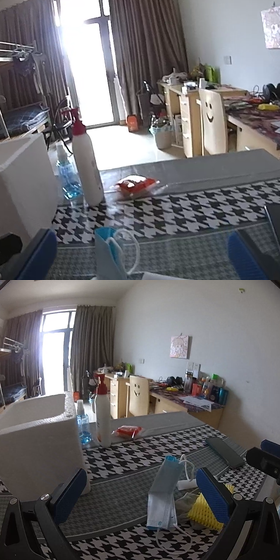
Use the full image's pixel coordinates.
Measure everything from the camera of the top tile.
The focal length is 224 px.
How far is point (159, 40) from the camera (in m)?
3.279
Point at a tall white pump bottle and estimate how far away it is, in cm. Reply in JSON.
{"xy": [87, 161], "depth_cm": 40.9}
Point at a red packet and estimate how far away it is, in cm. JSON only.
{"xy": [136, 185], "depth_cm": 45.0}
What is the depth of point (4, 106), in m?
3.458
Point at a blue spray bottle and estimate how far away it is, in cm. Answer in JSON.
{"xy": [69, 176], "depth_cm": 46.3}
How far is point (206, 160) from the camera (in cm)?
57.4
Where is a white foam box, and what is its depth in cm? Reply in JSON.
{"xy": [3, 187], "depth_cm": 26.2}
